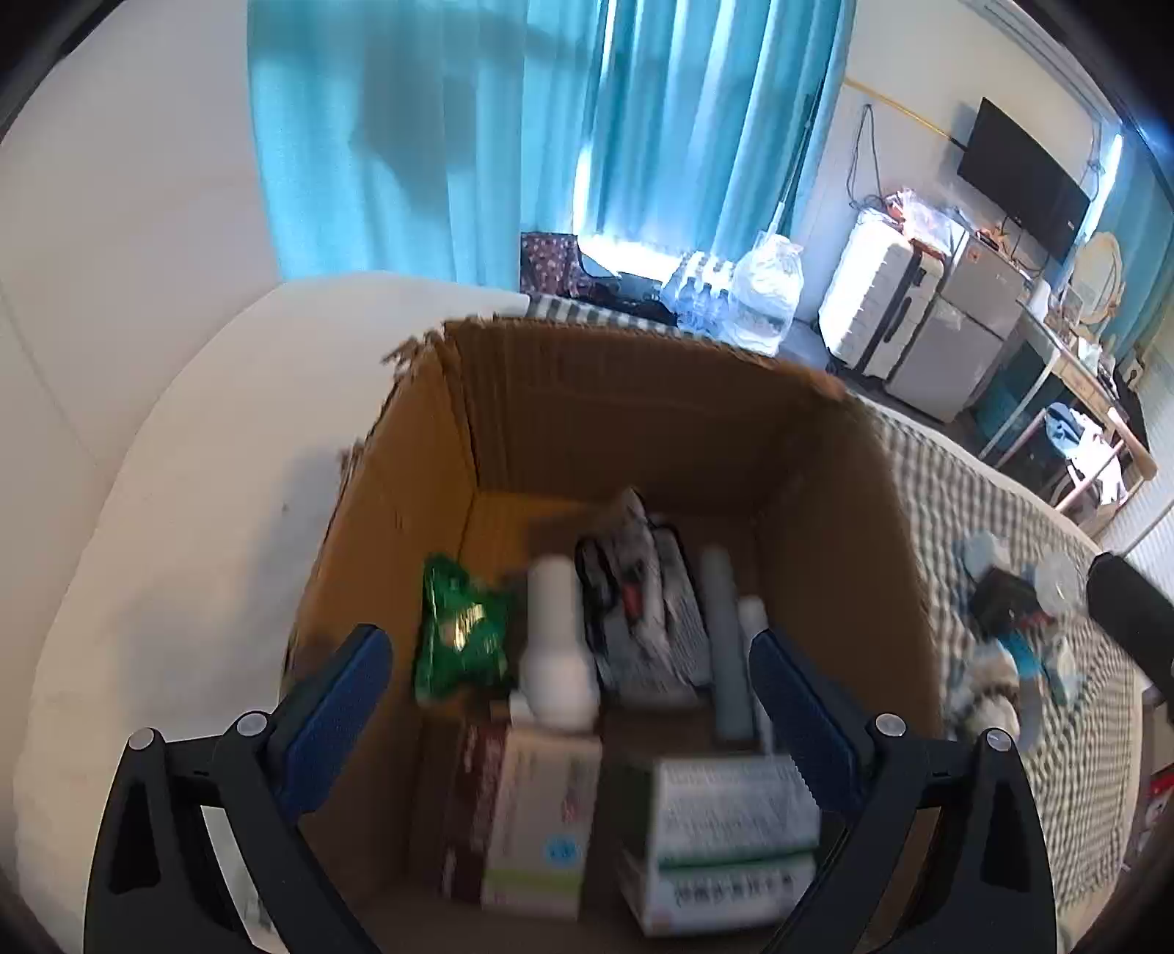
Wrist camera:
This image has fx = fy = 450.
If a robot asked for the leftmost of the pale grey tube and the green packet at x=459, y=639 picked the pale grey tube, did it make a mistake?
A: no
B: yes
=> B
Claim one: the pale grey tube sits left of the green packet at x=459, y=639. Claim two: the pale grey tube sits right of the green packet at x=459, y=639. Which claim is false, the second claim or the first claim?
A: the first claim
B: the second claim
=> A
